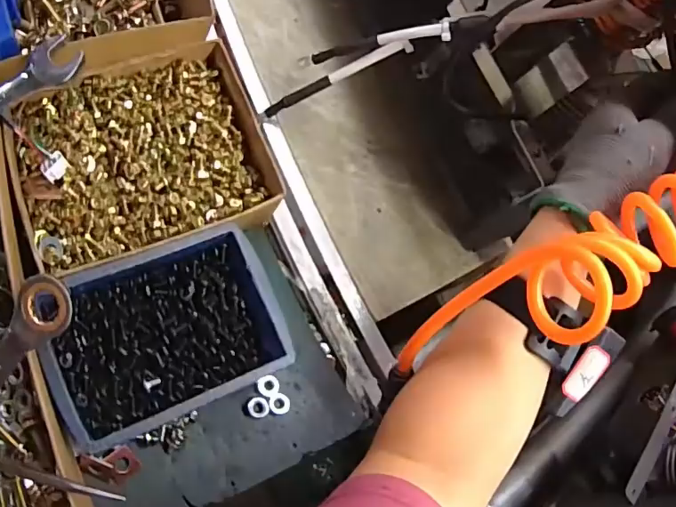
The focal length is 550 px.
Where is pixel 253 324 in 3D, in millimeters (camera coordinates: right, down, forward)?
(-53, 44, 335)

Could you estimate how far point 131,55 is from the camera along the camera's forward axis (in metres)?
0.351

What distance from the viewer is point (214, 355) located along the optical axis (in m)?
0.324

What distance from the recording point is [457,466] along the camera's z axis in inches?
10.87

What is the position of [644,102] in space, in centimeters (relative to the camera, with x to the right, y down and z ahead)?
(19.7, -9.7, 30.6)

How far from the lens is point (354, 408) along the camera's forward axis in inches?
14.56

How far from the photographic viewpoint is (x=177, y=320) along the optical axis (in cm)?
32.4

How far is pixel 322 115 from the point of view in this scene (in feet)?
1.549

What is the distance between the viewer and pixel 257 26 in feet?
1.567

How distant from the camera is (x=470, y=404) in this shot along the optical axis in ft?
0.931

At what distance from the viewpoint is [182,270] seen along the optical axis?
328 millimetres

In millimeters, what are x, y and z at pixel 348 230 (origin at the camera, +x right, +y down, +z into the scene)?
(9, -18, 447)

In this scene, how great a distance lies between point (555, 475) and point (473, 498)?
22.6cm
